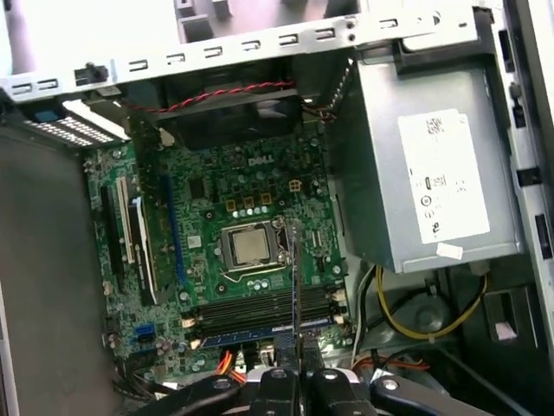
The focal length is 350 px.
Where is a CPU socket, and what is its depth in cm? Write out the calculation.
Pixel: (253, 246)
Opposite edges: (221, 250), (286, 241)
Span in pixels = √((286 - 221)² + (250 - 241)²) = 66 px
Real span ≈ 6.6 cm
Distance from the camera = focal length × real span / span in pixels = 350 × 6.6 / 66 = 35.0 cm
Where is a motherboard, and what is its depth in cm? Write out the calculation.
Pixel: (199, 230)
Opposite edges: (98, 254), (334, 227)
Span in pixels = √((334 - 98)² + (254 - 227)²) = 238 px
Real span ≈ 24.1 cm
Distance from the camera = focal length × real span / span in pixels = 350 × 24.1 / 238 = 35.4 cm
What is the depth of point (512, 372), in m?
0.26
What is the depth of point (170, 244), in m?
0.32
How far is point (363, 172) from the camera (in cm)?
24.2
